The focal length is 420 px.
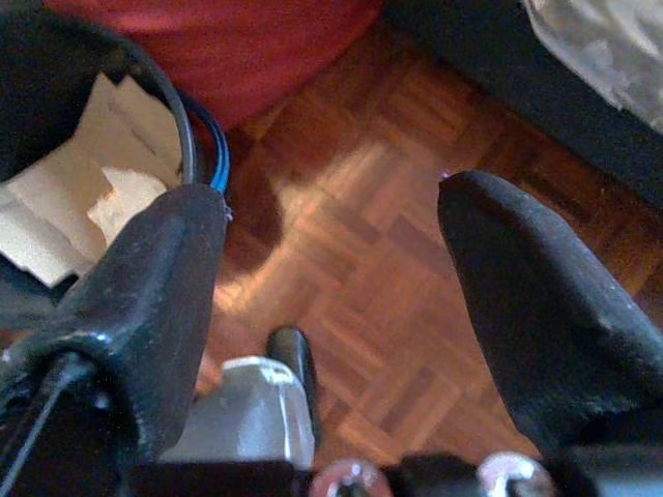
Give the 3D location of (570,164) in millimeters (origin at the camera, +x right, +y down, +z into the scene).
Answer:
(378, -131, 651)

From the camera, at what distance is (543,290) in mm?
63

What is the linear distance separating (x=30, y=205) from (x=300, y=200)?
355mm

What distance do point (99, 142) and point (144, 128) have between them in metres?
0.08

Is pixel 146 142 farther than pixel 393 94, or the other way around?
pixel 393 94

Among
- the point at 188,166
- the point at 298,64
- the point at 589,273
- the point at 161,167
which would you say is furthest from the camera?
the point at 298,64

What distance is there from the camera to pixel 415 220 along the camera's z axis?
65.4 centimetres

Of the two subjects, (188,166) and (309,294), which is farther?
(309,294)

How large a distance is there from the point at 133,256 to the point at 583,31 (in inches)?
18.44

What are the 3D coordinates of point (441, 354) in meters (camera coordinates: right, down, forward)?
(0.171, 0.166, 0.641)

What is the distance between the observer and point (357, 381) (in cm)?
64.4

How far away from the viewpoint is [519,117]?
2.142 feet

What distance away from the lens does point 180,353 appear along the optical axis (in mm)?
68

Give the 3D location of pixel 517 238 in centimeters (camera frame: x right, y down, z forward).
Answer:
(3.1, -0.1, 6.8)

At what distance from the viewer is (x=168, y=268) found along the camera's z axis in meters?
0.06

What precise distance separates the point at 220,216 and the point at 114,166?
0.48 meters

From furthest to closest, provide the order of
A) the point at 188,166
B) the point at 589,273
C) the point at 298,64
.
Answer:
the point at 298,64, the point at 188,166, the point at 589,273

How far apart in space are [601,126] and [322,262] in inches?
16.20

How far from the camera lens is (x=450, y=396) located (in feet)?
2.10

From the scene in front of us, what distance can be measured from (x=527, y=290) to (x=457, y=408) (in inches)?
25.31

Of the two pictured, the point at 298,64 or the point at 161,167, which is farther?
the point at 298,64

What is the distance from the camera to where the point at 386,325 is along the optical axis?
64.6 cm

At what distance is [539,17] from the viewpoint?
0.40m
